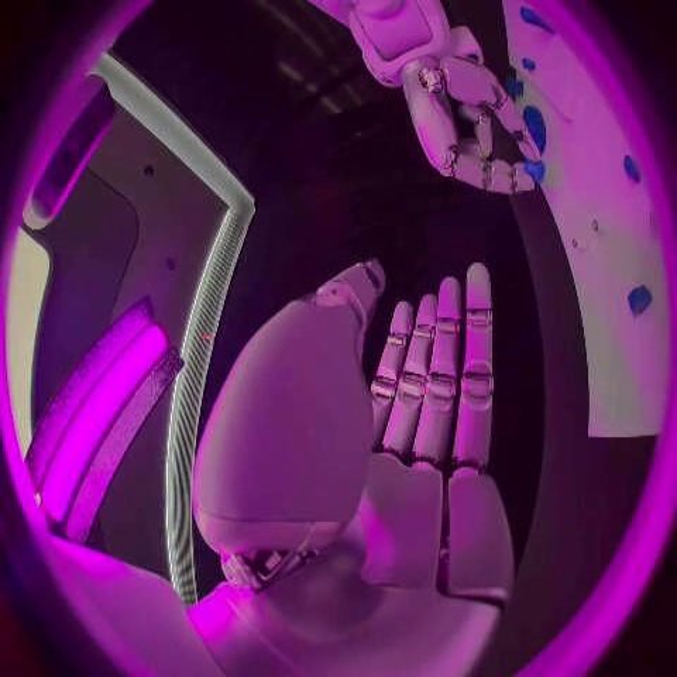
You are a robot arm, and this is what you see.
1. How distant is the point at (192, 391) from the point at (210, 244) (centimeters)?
97.0 centimeters
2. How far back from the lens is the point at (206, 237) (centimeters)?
127.7 centimeters
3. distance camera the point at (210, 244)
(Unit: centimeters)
131.4 centimeters
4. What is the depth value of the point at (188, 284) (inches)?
46.5 inches
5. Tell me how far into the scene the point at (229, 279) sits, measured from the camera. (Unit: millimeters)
1460 millimeters
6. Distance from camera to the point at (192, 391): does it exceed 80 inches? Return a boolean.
False
